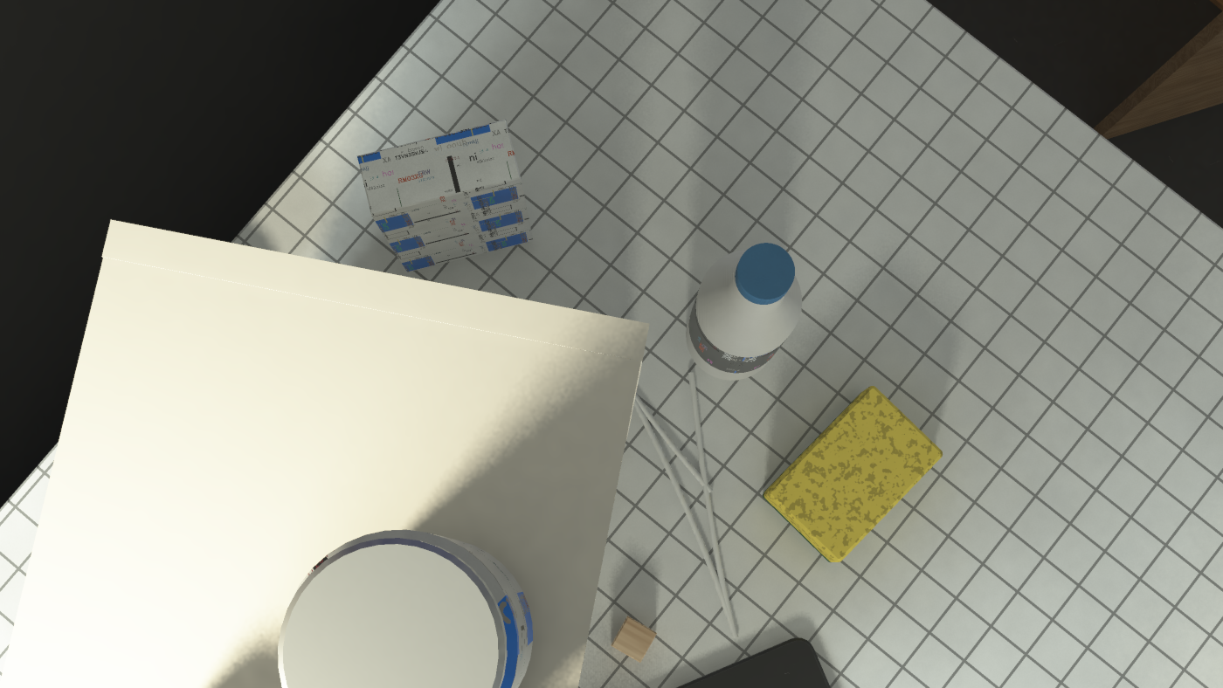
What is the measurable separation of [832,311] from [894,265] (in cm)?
5.1

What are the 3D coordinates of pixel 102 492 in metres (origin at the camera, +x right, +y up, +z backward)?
(-0.209, -0.061, -0.675)

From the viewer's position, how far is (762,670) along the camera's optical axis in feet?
3.434

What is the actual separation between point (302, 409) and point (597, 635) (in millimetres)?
426

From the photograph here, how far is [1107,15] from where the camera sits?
6.365 feet

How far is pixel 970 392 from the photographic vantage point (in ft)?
3.546

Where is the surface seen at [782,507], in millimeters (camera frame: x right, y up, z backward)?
(107, -103, -1035)

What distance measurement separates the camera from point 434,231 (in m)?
0.994

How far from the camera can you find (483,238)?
1048 mm

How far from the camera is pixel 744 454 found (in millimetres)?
1074

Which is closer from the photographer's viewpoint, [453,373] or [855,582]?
[453,373]

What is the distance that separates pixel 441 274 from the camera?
108.9 centimetres

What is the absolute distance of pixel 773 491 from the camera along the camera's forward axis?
1.035m

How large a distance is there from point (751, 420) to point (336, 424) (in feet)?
1.468

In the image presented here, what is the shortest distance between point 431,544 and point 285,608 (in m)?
0.153

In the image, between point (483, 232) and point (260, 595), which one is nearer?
point (260, 595)

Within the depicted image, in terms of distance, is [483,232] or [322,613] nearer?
[322,613]

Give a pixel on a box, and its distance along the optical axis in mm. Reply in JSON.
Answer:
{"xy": [447, 196], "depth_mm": 919}
